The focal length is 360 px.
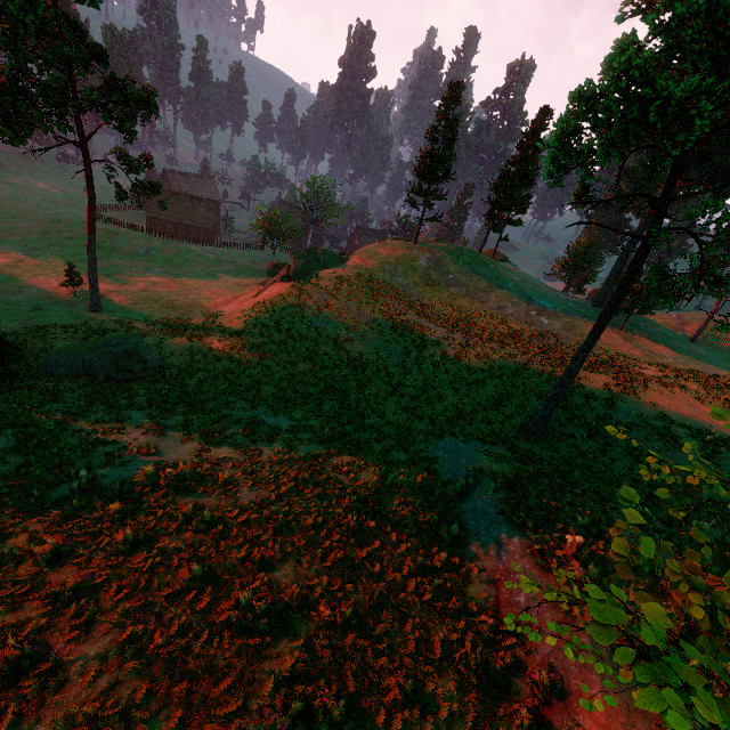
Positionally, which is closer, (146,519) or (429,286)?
(146,519)

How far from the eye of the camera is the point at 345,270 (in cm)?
3738

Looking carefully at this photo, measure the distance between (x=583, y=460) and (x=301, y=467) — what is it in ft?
43.1

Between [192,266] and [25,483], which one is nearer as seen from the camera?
[25,483]

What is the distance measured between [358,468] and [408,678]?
8103 mm

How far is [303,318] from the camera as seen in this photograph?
102 feet

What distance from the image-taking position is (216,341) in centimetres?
2900

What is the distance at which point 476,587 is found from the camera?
9.27 meters

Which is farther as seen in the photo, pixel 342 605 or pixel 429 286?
pixel 429 286

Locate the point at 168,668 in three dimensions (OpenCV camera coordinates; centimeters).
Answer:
(-328, 507, 608)

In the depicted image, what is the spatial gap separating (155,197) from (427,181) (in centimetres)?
5797

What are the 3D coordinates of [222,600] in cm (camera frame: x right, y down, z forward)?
(-290, 481, 745)

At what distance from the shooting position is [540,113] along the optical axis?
131 ft

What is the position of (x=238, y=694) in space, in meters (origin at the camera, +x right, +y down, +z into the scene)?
(-2.00, 5.23, 5.80)

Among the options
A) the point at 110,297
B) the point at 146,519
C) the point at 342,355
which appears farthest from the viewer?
the point at 110,297

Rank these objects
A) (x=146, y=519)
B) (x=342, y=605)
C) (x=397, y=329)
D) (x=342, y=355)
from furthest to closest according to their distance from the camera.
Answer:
(x=397, y=329), (x=342, y=355), (x=146, y=519), (x=342, y=605)

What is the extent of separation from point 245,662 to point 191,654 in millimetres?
1002

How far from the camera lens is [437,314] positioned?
3612 centimetres

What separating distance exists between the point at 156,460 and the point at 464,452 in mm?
12543

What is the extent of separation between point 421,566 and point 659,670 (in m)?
8.14

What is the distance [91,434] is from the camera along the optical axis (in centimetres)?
1569

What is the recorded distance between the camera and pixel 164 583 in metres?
7.72

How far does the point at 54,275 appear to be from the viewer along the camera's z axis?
42938 millimetres
